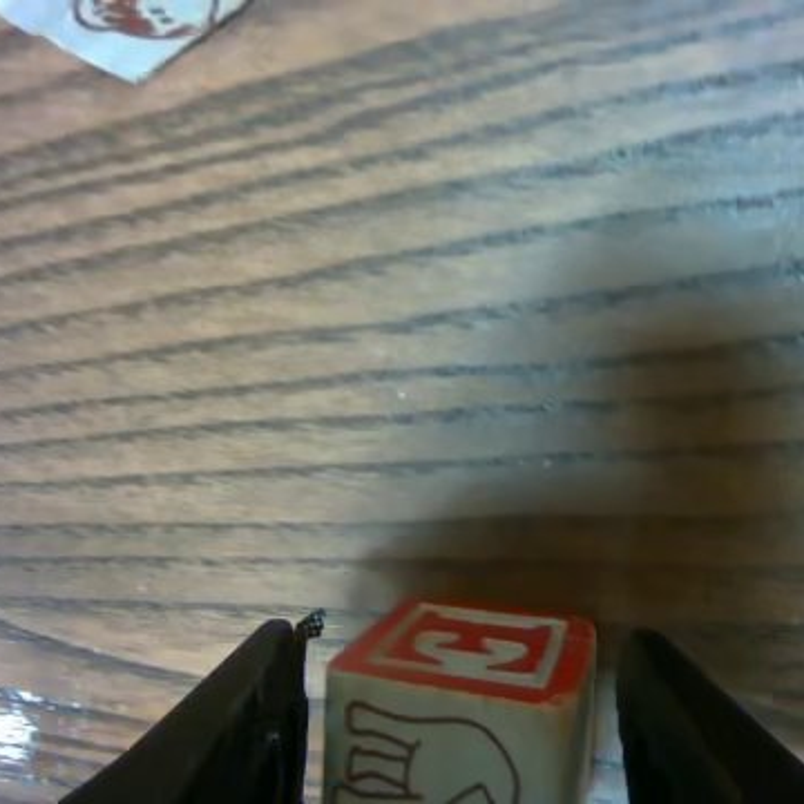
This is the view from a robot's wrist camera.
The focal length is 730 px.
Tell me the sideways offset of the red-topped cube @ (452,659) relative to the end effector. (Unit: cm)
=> Something like 0.3 centimeters to the left.
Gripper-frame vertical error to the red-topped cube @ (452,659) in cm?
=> Nudge it 0.6 centimeters up.
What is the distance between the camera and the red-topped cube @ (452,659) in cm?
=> 8.7 centimeters, roughly.
